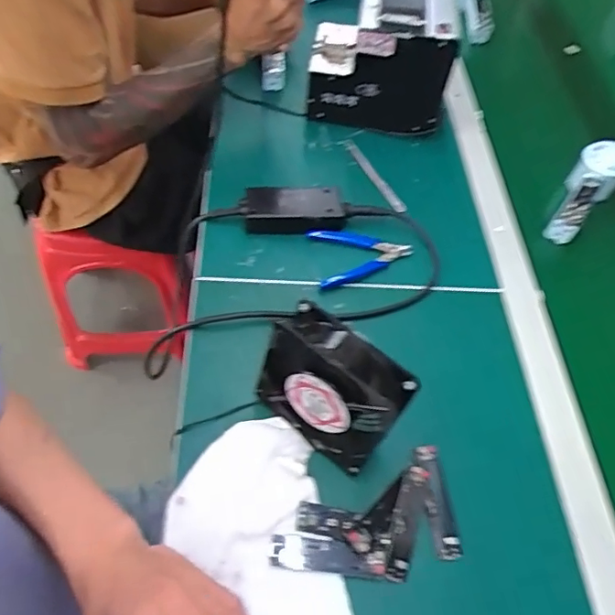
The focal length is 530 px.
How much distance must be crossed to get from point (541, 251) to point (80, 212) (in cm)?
71.4

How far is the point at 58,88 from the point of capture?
57.6 cm

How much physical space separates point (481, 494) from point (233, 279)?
335 millimetres

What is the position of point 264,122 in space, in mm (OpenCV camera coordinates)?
(-64, -273, 762)

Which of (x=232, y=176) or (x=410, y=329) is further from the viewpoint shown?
(x=232, y=176)

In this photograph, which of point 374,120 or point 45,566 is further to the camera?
point 374,120

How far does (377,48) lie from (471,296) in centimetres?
33.1

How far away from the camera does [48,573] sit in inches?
16.01

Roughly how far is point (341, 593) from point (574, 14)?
142.4 centimetres

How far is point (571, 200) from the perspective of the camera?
2.221 feet

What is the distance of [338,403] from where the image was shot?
16.72 inches

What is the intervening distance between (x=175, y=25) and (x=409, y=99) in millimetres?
511

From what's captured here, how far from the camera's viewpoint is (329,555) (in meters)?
0.442

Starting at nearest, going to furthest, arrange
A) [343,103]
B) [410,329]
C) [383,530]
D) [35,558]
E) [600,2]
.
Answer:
1. [35,558]
2. [383,530]
3. [410,329]
4. [343,103]
5. [600,2]

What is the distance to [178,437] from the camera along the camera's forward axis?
1.604 ft

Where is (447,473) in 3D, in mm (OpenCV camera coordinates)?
(139, 166, 544)

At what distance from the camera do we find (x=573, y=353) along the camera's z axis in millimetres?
752

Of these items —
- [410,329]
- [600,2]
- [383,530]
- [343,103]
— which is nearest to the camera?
[383,530]

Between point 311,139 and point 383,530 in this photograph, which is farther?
point 311,139

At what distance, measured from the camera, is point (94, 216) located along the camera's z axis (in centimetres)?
86.6

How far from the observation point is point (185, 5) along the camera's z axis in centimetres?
89.9

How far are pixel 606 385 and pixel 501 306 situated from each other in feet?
0.844

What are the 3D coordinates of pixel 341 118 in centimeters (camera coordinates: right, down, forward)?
(4.9, -27.2, 74.8)
